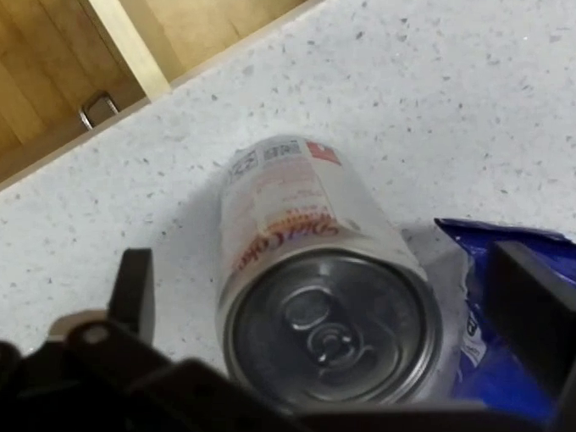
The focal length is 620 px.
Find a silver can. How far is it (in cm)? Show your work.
Pixel: (328, 310)
Opposite edges: (221, 271), (423, 271)
Span in pixels = 423 − 221 = 202 px
Physical span ≈ 5.1 cm
Distance = focal length × physical span / span in pixels = 620 × 5.1 / 202 = 15.7 cm
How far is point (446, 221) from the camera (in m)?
0.223
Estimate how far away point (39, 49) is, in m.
1.074
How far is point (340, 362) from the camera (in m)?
0.160
